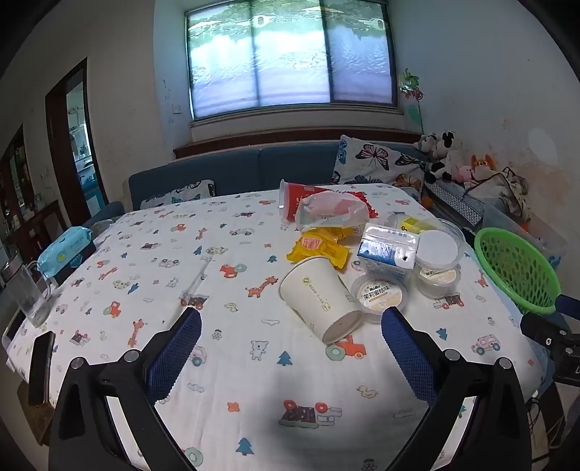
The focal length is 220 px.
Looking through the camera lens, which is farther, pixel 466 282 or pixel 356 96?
pixel 356 96

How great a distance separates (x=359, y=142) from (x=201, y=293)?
1259mm

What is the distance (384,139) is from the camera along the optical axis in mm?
1479

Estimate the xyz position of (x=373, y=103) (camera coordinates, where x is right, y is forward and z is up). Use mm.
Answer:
(834, 1756, 1419)

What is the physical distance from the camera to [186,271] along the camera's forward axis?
1.207 feet

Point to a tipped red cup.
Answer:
(295, 199)

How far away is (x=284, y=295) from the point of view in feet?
0.85

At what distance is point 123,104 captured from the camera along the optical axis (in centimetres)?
113.4

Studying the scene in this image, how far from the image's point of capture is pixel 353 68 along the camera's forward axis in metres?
1.57

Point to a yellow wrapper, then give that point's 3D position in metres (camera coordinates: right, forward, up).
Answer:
[319,248], at (0.047, 0.348, -0.003)

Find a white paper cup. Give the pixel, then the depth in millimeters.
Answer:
(319, 297), 223 millimeters

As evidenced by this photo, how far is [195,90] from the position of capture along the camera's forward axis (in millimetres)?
1674

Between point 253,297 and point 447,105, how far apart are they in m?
1.72

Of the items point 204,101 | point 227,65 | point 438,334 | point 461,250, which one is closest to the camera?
point 438,334

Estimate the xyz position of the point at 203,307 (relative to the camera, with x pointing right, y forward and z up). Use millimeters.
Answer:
(-121, 291, -86)

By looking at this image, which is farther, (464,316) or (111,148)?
(111,148)

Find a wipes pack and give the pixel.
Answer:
(65, 250)

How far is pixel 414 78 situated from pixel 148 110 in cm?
192.9

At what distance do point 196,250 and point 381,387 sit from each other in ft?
1.30

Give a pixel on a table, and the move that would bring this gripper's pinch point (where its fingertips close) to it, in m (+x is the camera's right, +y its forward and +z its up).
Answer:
(225,366), offset (-0.070, 0.082, -0.097)

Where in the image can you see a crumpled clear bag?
[332, 212]

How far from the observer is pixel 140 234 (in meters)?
0.51

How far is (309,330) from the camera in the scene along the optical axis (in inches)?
9.83
